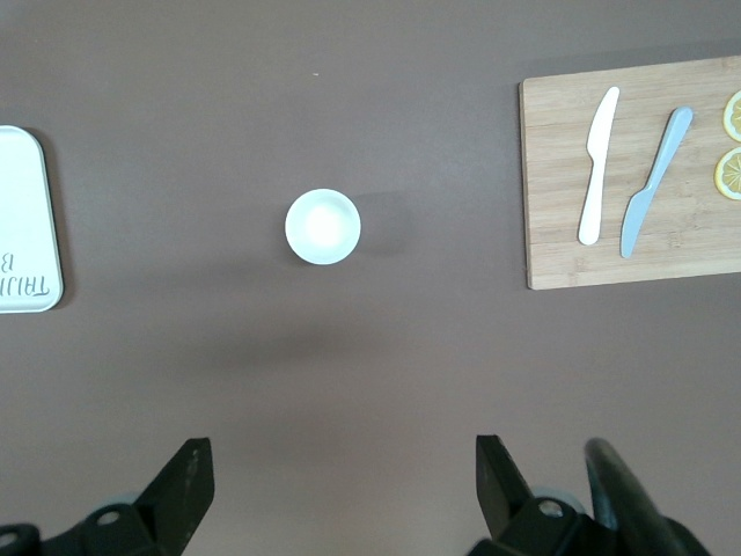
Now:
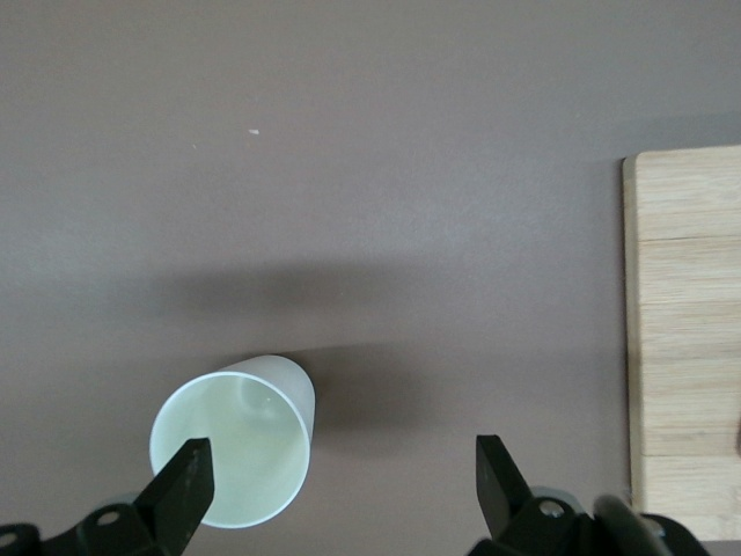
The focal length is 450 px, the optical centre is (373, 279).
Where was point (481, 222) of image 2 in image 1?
[442, 121]
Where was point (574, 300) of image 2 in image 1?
[494, 163]
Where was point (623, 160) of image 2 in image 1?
[519, 84]
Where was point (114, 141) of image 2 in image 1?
[237, 83]
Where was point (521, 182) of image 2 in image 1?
[463, 98]
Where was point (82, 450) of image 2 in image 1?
[228, 259]
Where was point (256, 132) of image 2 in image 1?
[317, 74]
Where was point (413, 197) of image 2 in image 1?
[405, 108]
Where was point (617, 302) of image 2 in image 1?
[517, 163]
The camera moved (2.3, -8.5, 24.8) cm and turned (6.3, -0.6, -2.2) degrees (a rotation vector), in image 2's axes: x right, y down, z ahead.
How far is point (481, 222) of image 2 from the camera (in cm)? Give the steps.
In image 1: (442, 121)
Lens distortion: small
Without the rotation = (442, 121) rotated by (-6.3, 0.6, 2.2) degrees = (450, 177)
Disparity in y = 177 - 222 = -45 px
Pixels from centre = 177 - 279 = -102 px
Depth = (focal length * move down - pixels from centre * move ahead) / disparity = (450 * (-8.5) - (-102) * 24.8) / (-45) = (-3825 - (-2529.6)) / (-45) = -1295.4 / (-45) = 28.8 cm
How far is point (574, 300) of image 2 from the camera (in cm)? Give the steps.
In image 1: (494, 163)
Lens distortion: small
Without the rotation = (494, 163) rotated by (-6.3, 0.6, 2.2) degrees = (500, 219)
Disparity in y = 219 - 300 = -81 px
Pixels from centre = 219 - 279 = -60 px
Depth = (focal length * move down - pixels from centre * move ahead) / disparity = (450 * (-8.5) - (-60) * 24.8) / (-81) = (-3825 - (-1488)) / (-81) = -2337 / (-81) = 28.9 cm
